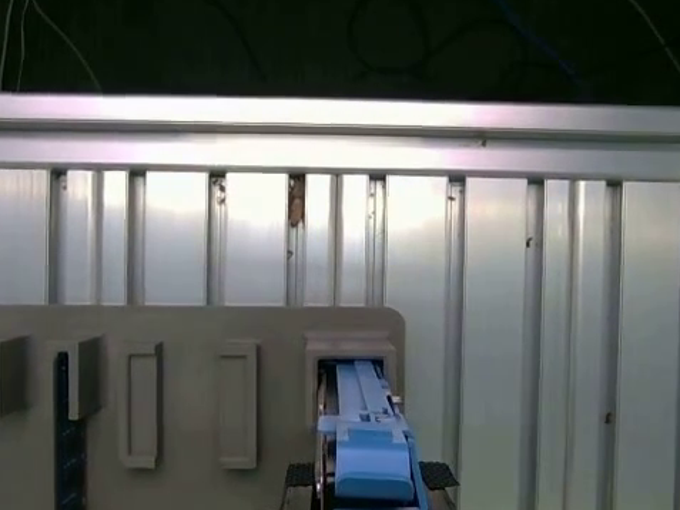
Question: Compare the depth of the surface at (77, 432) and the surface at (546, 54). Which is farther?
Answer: The surface at (546, 54).

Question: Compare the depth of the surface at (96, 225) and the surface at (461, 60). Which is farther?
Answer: The surface at (461, 60).

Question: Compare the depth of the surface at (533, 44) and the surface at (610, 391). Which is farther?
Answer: The surface at (533, 44).

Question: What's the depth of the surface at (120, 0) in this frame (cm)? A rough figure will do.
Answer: 112 centimetres.

